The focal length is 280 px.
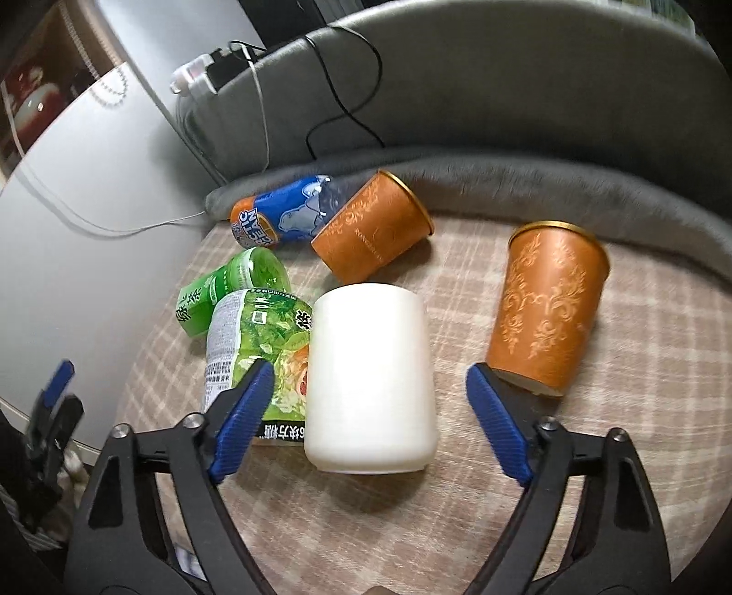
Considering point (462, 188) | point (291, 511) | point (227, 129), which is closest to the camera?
point (291, 511)

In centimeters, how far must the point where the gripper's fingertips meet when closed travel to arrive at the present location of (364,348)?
1.0

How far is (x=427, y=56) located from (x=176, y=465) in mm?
283

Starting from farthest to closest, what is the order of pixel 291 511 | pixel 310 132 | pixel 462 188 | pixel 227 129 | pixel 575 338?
pixel 227 129 > pixel 310 132 > pixel 462 188 > pixel 291 511 > pixel 575 338

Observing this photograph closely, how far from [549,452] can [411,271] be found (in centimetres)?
19.5

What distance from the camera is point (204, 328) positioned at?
0.825 ft

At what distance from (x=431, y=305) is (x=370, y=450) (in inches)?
5.15

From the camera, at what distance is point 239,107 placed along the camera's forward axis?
0.293 metres

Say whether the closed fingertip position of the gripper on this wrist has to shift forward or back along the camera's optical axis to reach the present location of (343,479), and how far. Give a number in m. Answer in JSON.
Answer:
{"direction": "forward", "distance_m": 0.031}

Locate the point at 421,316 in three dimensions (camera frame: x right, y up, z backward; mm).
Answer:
(31, -16, -159)

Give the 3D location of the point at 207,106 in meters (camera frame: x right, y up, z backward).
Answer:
(-0.244, 0.276, -0.308)

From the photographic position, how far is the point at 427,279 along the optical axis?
0.230m

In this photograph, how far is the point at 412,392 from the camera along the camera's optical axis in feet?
0.419

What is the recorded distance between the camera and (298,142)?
32.0cm

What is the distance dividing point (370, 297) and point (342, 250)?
7.5cm

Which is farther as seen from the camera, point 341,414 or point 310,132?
point 310,132

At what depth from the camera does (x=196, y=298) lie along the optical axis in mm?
241

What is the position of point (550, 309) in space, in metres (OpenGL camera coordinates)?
(0.092, -0.010, -0.120)

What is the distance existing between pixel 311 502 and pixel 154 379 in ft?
0.934

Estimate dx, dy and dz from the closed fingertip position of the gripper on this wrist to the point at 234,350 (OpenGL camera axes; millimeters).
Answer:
(-80, 0, -22)

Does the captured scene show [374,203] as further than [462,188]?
No

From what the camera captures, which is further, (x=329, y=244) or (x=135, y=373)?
(x=135, y=373)

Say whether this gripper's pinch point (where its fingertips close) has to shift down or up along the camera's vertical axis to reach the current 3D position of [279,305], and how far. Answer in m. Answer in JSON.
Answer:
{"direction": "up", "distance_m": 0.026}

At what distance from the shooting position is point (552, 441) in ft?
0.193

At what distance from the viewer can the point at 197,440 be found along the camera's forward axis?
0.198 ft

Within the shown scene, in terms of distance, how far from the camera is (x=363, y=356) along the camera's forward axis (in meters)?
0.134

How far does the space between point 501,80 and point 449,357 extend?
22.3 cm
